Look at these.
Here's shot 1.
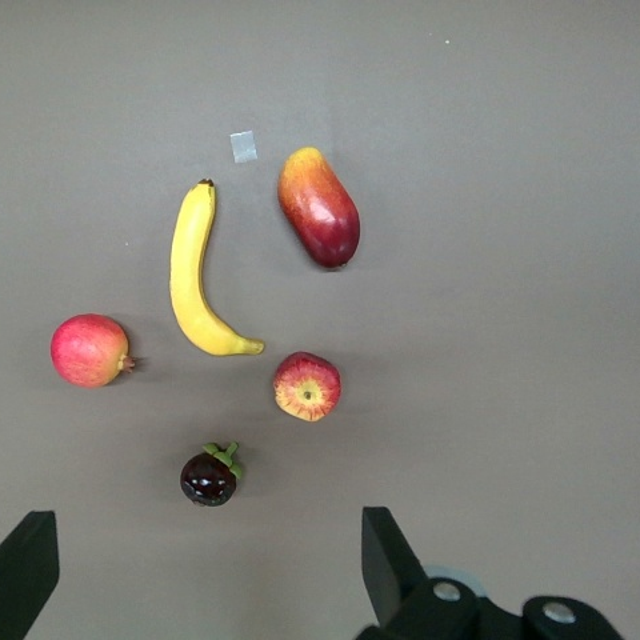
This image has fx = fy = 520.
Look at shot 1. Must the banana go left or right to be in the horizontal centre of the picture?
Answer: right
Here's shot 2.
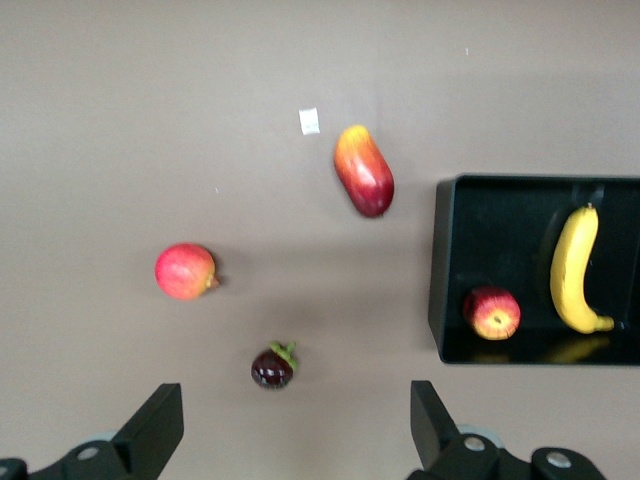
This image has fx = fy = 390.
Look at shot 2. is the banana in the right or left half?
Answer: right
